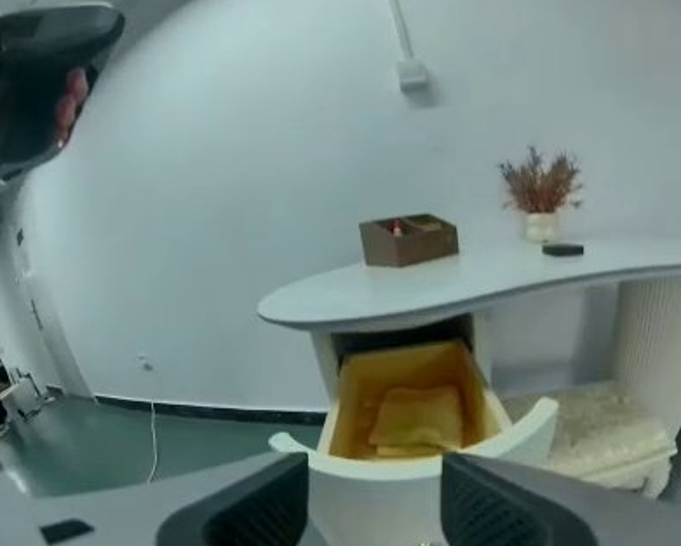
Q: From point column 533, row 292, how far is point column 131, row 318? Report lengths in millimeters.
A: Around 1886 millimeters.
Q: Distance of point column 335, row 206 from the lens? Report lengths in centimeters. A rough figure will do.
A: 94 centimeters or so.
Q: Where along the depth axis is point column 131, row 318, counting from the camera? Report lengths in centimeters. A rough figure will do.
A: I'd estimate 138 centimeters.
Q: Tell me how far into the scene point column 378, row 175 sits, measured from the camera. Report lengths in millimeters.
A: Close to 881 millimeters.
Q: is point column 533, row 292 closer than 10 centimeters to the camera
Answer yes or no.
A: No
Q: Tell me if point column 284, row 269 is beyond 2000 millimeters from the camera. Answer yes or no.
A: No
